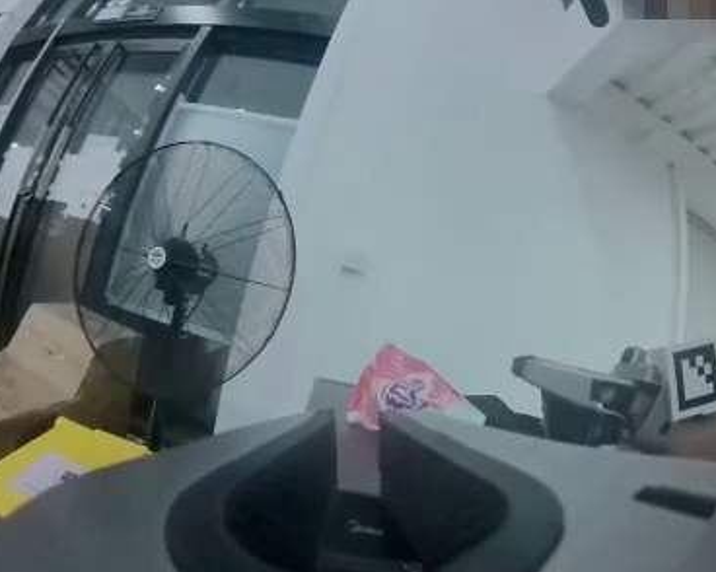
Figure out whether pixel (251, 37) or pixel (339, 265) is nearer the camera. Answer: pixel (339, 265)
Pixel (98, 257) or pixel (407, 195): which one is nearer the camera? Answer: pixel (407, 195)
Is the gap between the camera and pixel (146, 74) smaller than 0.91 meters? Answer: nope
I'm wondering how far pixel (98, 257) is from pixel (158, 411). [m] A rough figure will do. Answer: 1.0 meters
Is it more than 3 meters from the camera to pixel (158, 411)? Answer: nope
